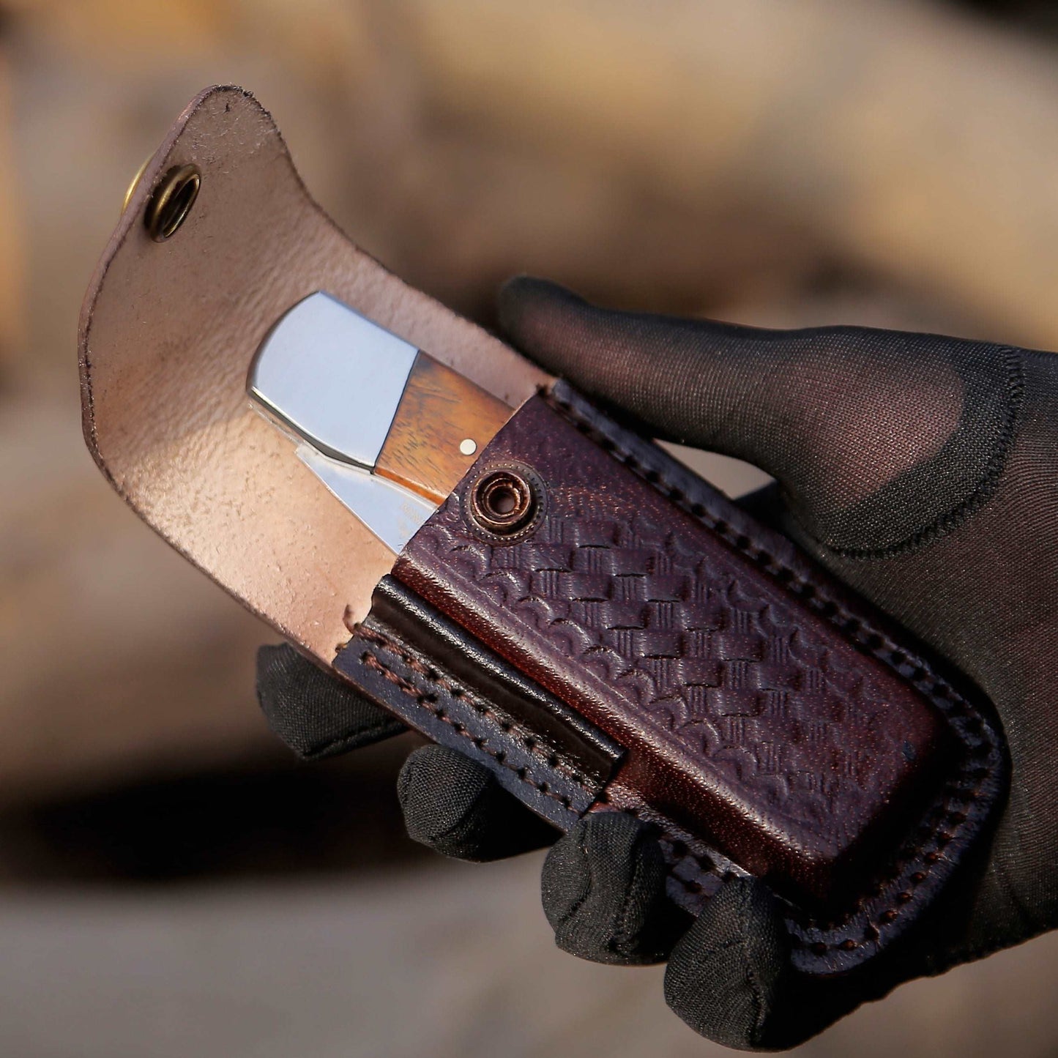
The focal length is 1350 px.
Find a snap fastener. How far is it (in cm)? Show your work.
Pixel: (504, 499)
Edges: (471, 518), (539, 482)
Size in pixels = √((539 − 471)² + (518 − 482)²) = 77 px
Actual size ≈ 1.1 cm
Distance from the camera = focal length × actual size / size in pixels = 1350 × 1.1 / 77 = 19.3 cm
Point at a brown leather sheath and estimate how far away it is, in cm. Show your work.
Pixel: (544, 596)
Edges: (99, 266), (950, 875)
Size in pixels = √((950 − 99)² + (875 − 266)²) = 1046 px
Actual size ≈ 15.7 cm
Distance from the camera = focal length × actual size / size in pixels = 1350 × 15.7 / 1046 = 20.3 cm
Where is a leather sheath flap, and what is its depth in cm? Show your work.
Pixel: (206, 354)
Edges: (202, 95), (287, 637)
Size in pixels = √((287 − 202)² + (637 − 95)²) = 549 px
Actual size ≈ 8.8 cm
Distance from the camera = focal length × actual size / size in pixels = 1350 × 8.8 / 549 = 21.6 cm
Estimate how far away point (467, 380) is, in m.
0.216
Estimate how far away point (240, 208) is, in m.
0.211
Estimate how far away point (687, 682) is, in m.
0.198
